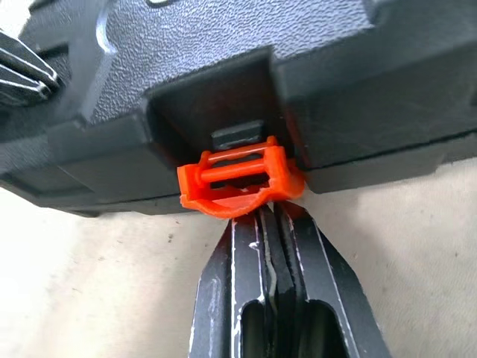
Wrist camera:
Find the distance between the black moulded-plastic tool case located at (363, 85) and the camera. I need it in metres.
0.06 m
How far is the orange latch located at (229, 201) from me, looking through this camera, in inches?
3 in
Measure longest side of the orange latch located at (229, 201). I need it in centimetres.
3 cm
